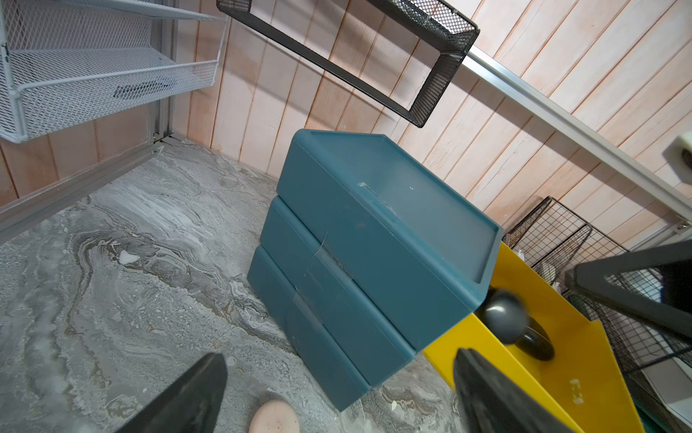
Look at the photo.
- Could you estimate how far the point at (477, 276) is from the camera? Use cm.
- 18.1 cm.
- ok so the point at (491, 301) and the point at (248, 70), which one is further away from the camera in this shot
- The point at (248, 70).
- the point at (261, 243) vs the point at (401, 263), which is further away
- The point at (261, 243).
